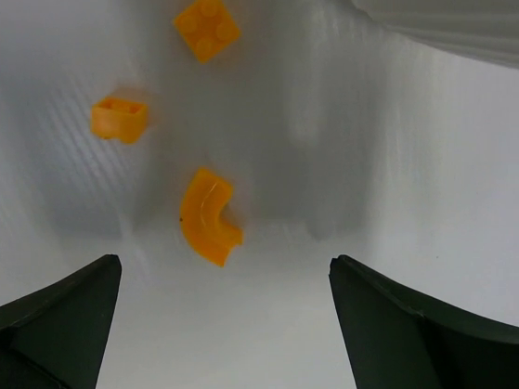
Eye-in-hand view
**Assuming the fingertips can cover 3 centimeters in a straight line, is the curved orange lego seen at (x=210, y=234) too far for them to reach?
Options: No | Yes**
No

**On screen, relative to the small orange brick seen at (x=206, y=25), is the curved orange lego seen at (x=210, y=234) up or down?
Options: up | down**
down

